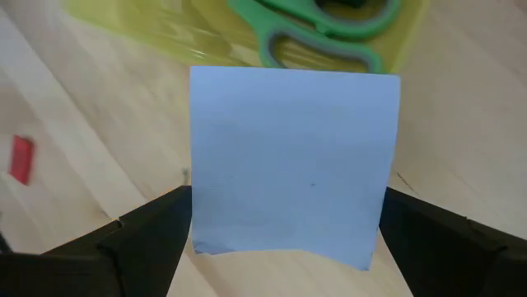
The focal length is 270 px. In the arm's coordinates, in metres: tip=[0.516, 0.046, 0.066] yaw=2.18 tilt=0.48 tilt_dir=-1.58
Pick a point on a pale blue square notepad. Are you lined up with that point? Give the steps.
Pale blue square notepad: at (293, 161)
Where the gripper would land: (286, 196)
Offset right in the picture ≈ 0.006 m
Offset up in the picture ≈ 0.015 m
Picture right, in the arm's axes = (cos(yaw), sin(yaw)) = (cos(2.18), sin(2.18)) = (-0.572, 0.820)
Picture up, in the arm's axes = (-sin(yaw), cos(yaw)) = (-0.820, -0.572)
Move = offset right * picture right + offset up * picture up = 0.006 * (-0.572, 0.820) + 0.015 * (-0.820, -0.572) = (-0.016, -0.004) m
New position = tip + move = (0.516, 0.046) + (-0.016, -0.004) = (0.500, 0.042) m
Distance to move = sqrt((-0.016)^2 + (-0.004)^2) = 0.016 m
Lined up (within 0.02 m)? 0.016 < 0.02, so yes
